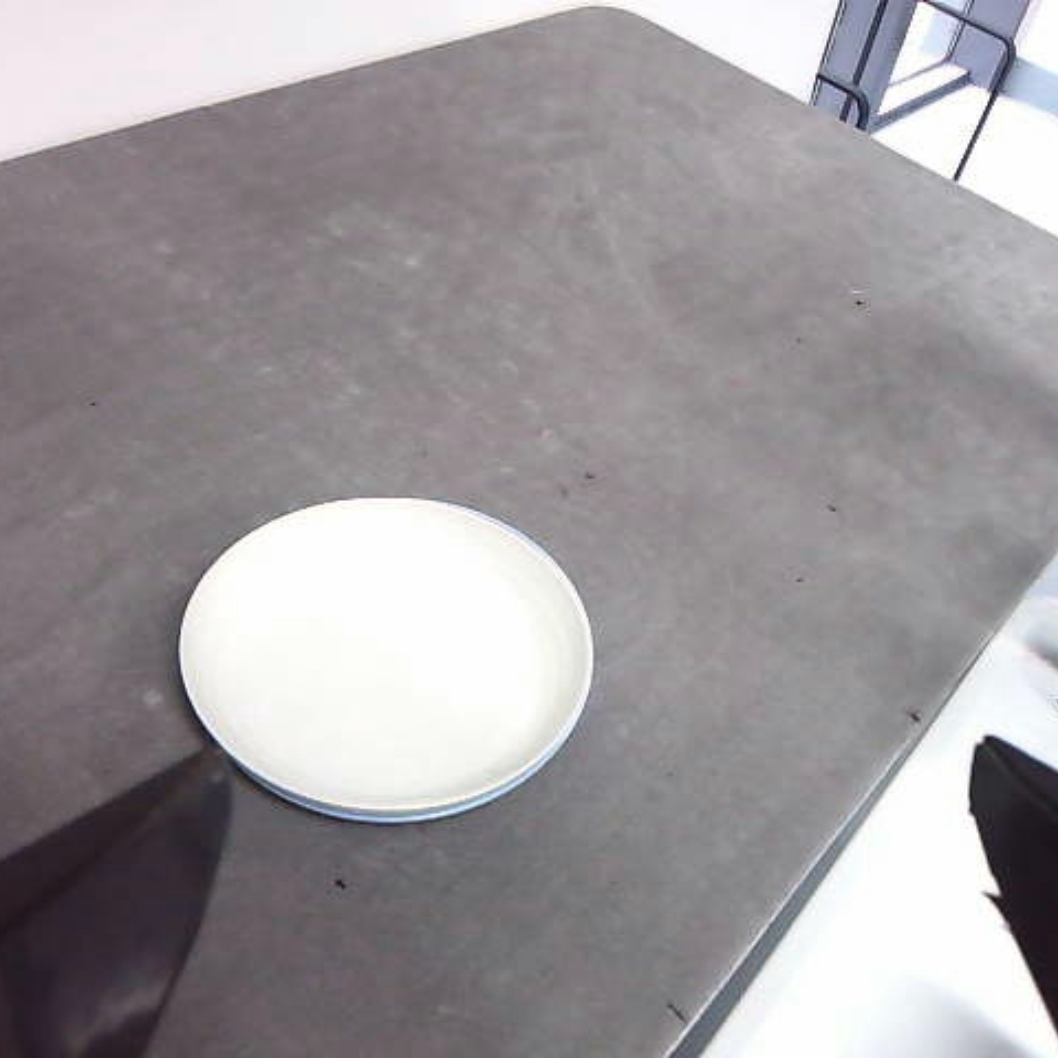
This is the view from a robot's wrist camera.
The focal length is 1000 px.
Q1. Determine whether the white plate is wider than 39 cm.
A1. no

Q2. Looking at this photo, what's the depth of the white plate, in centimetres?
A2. 53.5 cm

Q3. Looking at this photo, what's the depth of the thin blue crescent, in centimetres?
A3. 50.6 cm

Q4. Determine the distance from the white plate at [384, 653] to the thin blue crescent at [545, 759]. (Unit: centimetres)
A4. 10.5 cm

